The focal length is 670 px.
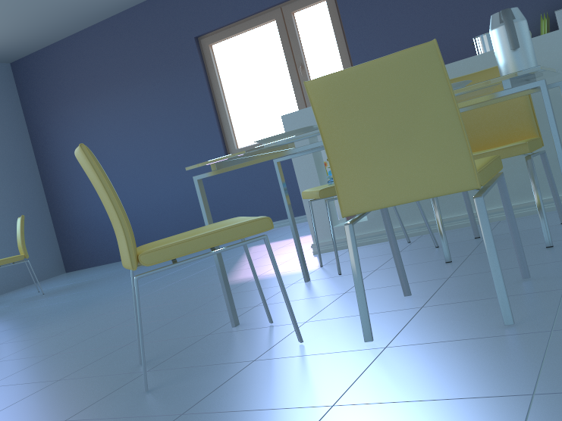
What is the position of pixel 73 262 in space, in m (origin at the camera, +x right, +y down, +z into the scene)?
(-2.37, 0.60, 7.61)

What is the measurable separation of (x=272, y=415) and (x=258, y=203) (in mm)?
5037

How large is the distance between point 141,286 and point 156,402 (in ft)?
8.98

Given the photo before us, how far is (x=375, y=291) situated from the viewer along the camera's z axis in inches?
94.0

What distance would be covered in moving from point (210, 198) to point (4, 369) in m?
4.06

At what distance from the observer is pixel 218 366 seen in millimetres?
1911

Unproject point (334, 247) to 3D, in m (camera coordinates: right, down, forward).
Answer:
(0.23, 0.16, 2.90)

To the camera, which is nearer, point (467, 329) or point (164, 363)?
point (467, 329)

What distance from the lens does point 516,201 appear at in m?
3.27

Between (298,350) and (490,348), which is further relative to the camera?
(298,350)

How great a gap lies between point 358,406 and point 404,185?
59 centimetres

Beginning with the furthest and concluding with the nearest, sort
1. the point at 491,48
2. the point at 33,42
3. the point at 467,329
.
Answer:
the point at 33,42
the point at 491,48
the point at 467,329

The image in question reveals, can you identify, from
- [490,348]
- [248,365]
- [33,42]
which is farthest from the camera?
[33,42]

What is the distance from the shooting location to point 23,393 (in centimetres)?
217

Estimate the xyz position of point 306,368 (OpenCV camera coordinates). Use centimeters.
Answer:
(6, 39, 168)

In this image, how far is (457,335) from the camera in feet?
5.40

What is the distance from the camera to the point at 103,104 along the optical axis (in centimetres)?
706

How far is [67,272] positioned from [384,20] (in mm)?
4547

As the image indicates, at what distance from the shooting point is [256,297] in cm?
287

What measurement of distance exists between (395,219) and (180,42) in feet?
12.4

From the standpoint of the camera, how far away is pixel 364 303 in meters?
1.77

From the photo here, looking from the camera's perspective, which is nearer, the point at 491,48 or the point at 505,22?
the point at 505,22

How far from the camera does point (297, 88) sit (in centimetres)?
610
